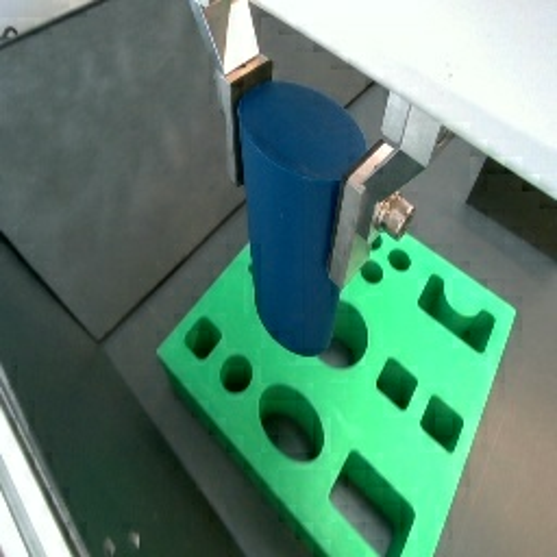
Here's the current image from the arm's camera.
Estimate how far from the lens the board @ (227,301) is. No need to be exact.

about 313 millimetres

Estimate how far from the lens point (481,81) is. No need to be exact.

about 62 millimetres

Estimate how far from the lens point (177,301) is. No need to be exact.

about 371 millimetres

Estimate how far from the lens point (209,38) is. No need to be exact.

about 128 millimetres

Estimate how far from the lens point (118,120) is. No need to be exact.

about 350 millimetres

